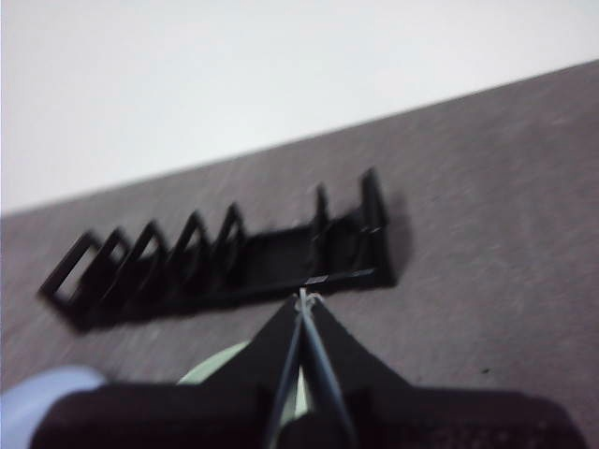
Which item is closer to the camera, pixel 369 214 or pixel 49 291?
pixel 369 214

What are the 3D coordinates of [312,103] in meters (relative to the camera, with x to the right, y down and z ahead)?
(0.009, -0.214, 0.751)

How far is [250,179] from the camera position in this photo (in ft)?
2.376

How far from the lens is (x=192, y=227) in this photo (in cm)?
52.2

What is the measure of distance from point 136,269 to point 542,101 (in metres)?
0.617

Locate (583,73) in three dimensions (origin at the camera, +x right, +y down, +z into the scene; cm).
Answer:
(43.0, -23.4, 65.8)

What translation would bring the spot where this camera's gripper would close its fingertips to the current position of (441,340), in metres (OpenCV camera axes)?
(0.117, 0.077, 0.234)

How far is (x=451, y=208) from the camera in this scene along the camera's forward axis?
1.645ft

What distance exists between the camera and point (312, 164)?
0.699 meters

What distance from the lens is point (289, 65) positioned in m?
0.713

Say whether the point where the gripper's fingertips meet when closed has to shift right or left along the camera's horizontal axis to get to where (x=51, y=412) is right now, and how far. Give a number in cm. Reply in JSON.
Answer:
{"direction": "left", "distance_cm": 3.2}

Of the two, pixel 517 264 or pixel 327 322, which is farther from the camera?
pixel 517 264

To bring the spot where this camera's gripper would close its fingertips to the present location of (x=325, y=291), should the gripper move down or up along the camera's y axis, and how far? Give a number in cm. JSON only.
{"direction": "down", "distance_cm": 4.7}

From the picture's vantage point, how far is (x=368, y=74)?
2.335 feet

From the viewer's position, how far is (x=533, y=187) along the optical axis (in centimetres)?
48.5

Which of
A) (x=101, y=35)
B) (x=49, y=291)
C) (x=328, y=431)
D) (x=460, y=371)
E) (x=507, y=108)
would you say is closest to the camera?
(x=328, y=431)

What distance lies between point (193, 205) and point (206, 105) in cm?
19.3

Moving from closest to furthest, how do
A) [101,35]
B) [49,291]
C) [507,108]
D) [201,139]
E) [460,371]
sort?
[460,371] → [49,291] → [507,108] → [101,35] → [201,139]

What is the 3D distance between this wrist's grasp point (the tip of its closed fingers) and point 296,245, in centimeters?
39.3

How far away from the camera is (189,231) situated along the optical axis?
0.514m

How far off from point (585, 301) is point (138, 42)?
28.55 inches

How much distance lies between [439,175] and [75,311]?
1.610ft

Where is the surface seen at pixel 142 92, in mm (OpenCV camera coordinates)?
(-295, -236, 762)

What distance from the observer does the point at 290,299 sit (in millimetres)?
122

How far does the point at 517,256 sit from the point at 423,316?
0.113m

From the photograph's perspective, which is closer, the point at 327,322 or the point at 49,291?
the point at 327,322

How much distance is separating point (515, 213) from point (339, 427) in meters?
0.446
